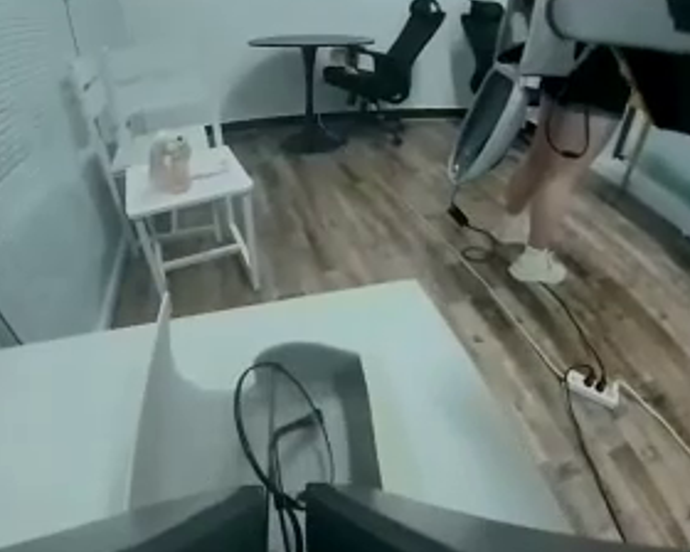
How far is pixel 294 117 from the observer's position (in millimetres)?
2586

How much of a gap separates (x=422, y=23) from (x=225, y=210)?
74.67 inches

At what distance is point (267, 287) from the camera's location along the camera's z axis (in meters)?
1.303

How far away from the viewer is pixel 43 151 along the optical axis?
31.73 inches

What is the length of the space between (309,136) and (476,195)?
3.403ft

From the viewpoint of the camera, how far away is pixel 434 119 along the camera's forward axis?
116.57 inches

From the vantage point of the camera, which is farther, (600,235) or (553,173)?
(600,235)

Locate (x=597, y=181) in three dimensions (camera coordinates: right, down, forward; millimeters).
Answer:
(1752, -672, 2381)

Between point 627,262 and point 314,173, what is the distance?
5.399 feet

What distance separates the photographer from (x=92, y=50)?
1.237 m

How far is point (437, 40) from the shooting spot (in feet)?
8.577

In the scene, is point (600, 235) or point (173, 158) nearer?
point (173, 158)

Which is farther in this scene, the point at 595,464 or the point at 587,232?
the point at 587,232

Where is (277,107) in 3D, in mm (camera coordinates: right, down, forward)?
(-450, -1205, 2505)

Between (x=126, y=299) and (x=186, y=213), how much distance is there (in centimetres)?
54.4

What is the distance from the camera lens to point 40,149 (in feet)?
2.610

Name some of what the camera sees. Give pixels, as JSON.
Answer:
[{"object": "glasses case", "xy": [351, 407]}]

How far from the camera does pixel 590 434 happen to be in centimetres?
92.9
